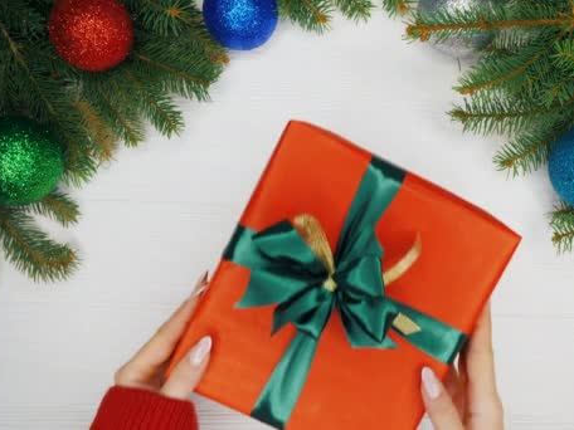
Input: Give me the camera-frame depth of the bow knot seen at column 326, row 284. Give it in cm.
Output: 70.6 centimeters
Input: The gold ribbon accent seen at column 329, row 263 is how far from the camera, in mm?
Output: 705 millimeters
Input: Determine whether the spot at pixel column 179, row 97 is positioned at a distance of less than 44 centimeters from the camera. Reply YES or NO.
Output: NO
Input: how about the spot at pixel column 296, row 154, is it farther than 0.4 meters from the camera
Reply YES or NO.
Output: YES
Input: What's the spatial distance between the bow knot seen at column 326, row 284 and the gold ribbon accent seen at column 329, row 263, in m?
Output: 0.017 meters
